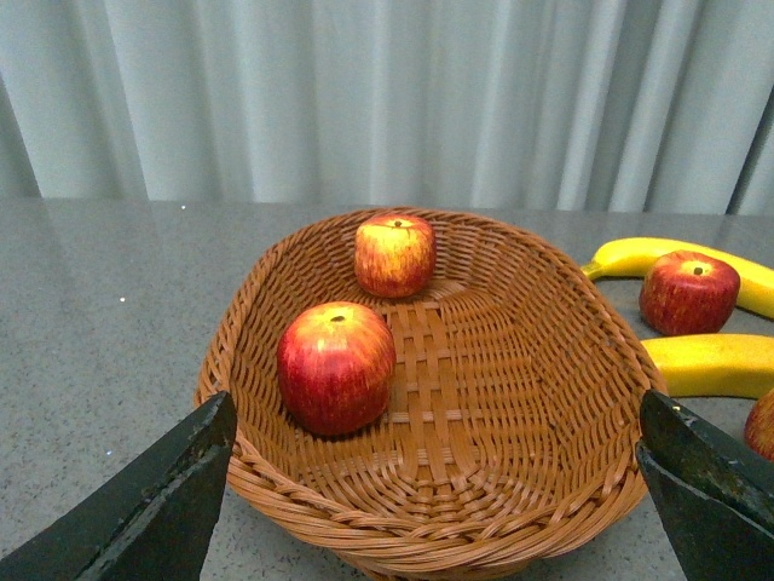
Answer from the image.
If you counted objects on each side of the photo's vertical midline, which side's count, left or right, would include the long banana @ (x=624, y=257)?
right
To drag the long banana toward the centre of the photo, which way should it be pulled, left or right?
left
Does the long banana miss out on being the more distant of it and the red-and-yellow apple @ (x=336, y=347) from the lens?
no
